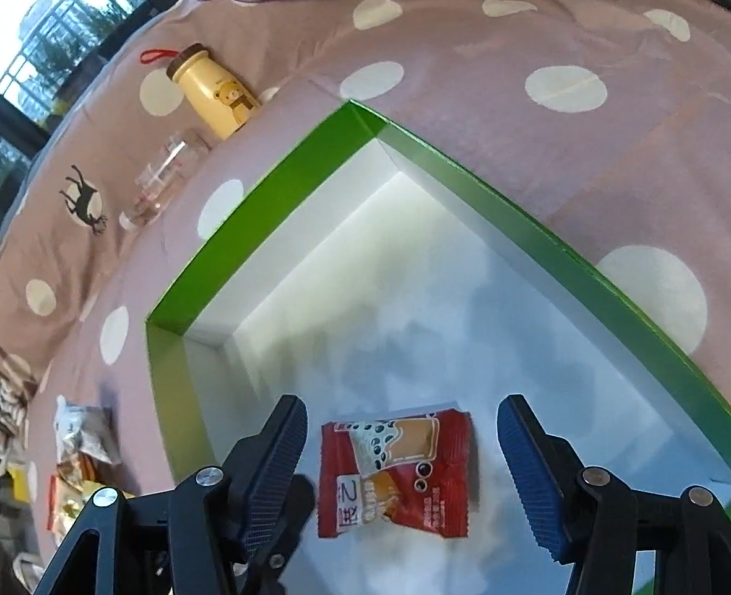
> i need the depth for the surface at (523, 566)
Close to 13.3 centimeters.
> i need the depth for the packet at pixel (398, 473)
Close to 16.6 centimeters.
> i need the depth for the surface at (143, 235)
Close to 45.2 centimeters.
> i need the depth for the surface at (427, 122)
Close to 28.1 centimeters.
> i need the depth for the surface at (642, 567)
Close to 10.2 centimeters.
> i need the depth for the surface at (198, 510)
Close to 6.4 centimeters.
